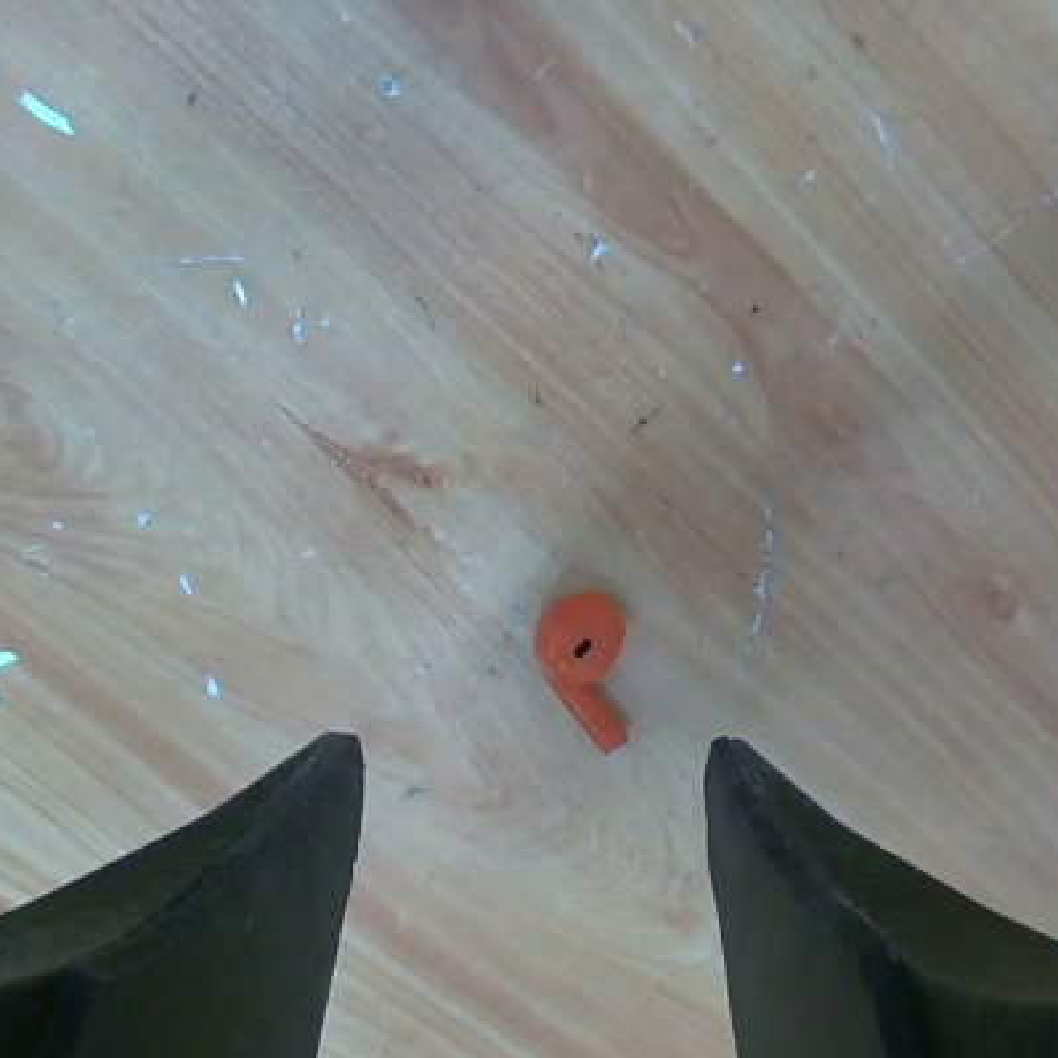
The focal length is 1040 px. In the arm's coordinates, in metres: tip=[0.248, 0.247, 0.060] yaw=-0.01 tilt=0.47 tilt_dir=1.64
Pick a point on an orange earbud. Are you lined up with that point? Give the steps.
Orange earbud: at (579, 635)
Spot straight below the gripper: (545, 667)
Offset right in the picture ≈ 0.006 m
Offset up in the picture ≈ 0.006 m
Picture right, in the arm's axes = (cos(yaw), sin(yaw)) = (cos(-0.01), sin(-0.01)) = (1.000, -0.010)
Picture up, in the arm's axes = (-sin(yaw), cos(yaw)) = (0.010, 1.000)
Move = offset right × picture right + offset up × picture up = 0.006 × (1.000, -0.010) + 0.006 × (0.010, 1.000) = (0.006, 0.006) m
Goal = tip + move = (0.248, 0.247) + (0.006, 0.006) = (0.254, 0.253) m
Length of the move = √(0.006² + 0.006²) = 0.008 m
Lined up (within 0.02 m)? 0.008 < 0.02, so yes
